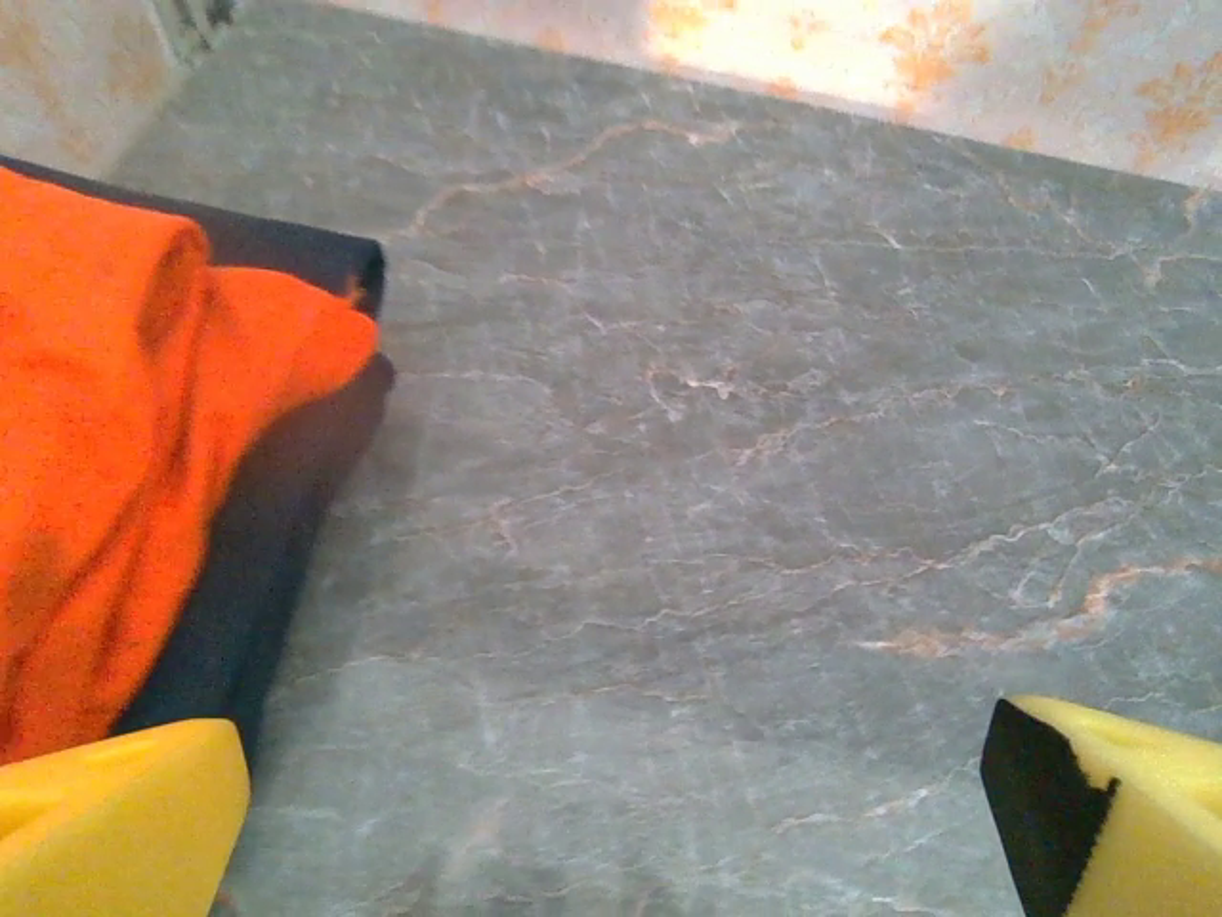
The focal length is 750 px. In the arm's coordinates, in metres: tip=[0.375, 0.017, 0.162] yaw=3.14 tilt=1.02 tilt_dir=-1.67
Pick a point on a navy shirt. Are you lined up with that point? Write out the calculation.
Navy shirt: pixel (268, 574)
Where the gripper would land if it went straight down: (543, 847)
Error right in the image ~ -0.080 m
Error up in the image ~ 0.063 m
Image right, in the arm's axes = (cos(yaw), sin(yaw)) = (cos(3.14), sin(3.14)) = (-1.000, 0.002)
Image up, in the arm's axes = (-sin(yaw), cos(yaw)) = (-0.002, -1.000)
Move = error right * image right + error up * image up = -0.080 * (-1.000, 0.002) + 0.063 * (-0.002, -1.000) = (0.080, -0.063) m
Goal = tip + move = (0.375, 0.017) + (0.080, -0.063) = (0.455, -0.046) m
Distance to move = sqrt(0.080**2 + (-0.063)**2) = 0.102 m
Lined up (within 0.02 m)? 0.102 >= 0.02, so no
